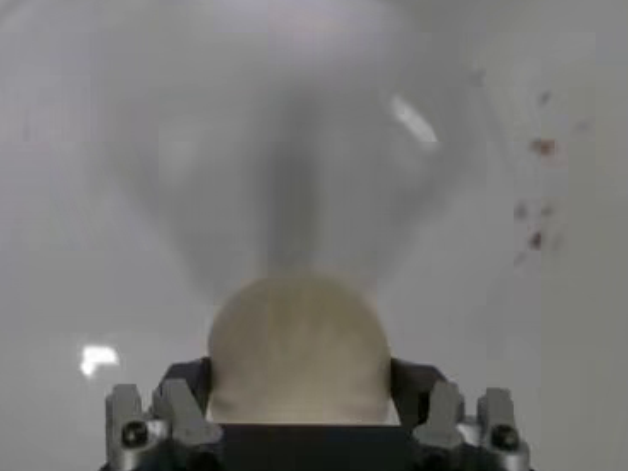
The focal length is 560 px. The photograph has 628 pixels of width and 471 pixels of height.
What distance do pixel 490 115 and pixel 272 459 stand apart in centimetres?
24.4

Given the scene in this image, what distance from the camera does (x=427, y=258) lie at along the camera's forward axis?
31.9 cm

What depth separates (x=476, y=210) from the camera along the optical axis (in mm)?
317

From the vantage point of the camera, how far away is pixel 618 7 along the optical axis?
0.347 meters

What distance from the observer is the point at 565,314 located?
344mm

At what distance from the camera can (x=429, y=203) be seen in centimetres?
31.6

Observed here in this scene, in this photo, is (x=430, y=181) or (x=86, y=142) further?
(x=430, y=181)

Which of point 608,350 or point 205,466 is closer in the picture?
point 205,466

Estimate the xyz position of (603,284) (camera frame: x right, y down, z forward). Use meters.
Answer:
(0.174, 0.029, 0.349)

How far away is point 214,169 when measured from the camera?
0.971 ft

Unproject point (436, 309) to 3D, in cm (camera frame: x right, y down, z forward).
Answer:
(6.8, 4.2, 32.2)

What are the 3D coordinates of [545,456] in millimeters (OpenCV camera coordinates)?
(139, 133, 344)

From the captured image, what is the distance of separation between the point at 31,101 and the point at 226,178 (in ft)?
0.342

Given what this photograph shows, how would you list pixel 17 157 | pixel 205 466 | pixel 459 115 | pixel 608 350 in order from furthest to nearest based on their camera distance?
pixel 608 350
pixel 459 115
pixel 17 157
pixel 205 466

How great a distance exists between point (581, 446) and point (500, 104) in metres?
0.212

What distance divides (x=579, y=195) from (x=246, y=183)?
19.9cm

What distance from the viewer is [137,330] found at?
289 mm

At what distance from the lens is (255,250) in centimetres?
30.2

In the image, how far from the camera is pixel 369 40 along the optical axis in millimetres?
298

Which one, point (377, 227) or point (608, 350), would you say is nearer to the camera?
point (377, 227)

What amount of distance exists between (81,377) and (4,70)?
15.9 centimetres

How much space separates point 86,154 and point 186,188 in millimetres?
54

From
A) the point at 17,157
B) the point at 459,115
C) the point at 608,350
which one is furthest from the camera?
the point at 608,350
